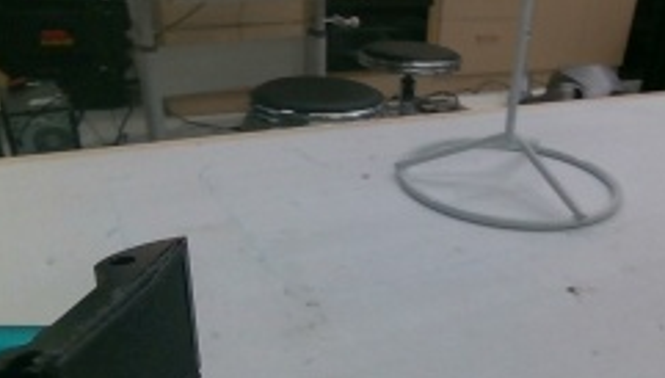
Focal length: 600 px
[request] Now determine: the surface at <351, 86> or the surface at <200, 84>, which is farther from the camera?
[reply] surface at <200, 84>
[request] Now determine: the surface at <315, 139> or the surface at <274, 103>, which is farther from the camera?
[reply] surface at <274, 103>
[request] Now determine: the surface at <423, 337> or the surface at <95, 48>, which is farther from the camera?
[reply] surface at <95, 48>
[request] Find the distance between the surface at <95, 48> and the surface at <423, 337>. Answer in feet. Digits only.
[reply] 7.8
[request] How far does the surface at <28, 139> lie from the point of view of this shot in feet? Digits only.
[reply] 5.1
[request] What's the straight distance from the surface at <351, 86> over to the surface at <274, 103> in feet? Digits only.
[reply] 0.8
